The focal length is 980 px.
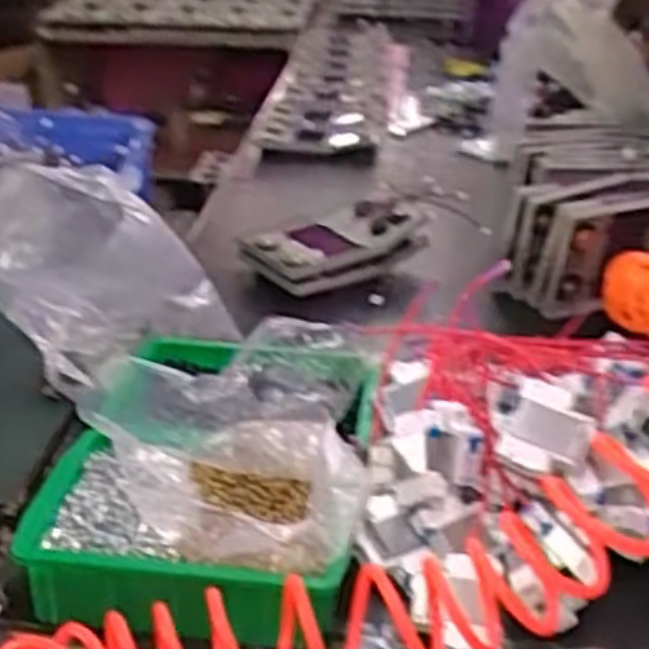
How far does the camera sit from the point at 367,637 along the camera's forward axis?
2.406ft

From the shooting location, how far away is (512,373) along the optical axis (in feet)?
2.877

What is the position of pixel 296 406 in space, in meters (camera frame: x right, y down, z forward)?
(-0.026, 0.077, 0.910)

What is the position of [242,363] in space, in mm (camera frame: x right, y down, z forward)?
(-83, 40, 1001)

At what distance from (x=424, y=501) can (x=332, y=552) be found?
5.33 inches

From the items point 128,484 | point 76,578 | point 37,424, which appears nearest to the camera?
point 76,578

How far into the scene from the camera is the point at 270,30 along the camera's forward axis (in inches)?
111.23

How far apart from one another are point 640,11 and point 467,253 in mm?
892

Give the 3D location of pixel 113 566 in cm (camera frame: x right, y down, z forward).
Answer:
(-15.6, 17.8, 71.4)

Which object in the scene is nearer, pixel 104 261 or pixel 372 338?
pixel 372 338

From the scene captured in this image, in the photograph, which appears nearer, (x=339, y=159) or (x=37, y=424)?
(x=37, y=424)

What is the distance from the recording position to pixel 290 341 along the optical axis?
1.004 metres

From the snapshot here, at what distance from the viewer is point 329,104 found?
83.75 inches

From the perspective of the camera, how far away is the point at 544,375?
866mm

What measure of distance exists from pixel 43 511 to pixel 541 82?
57.38 inches

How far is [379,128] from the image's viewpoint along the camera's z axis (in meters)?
1.969

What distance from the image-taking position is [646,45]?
198.9 cm

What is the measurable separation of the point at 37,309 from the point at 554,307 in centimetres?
66.7

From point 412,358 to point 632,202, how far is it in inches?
17.14

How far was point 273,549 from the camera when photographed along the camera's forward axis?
0.711 metres

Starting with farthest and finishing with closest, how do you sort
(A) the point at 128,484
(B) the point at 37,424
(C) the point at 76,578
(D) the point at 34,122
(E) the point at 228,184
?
(D) the point at 34,122 → (E) the point at 228,184 → (B) the point at 37,424 → (A) the point at 128,484 → (C) the point at 76,578

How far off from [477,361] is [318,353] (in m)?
0.185

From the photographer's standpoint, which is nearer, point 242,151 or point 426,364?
point 426,364
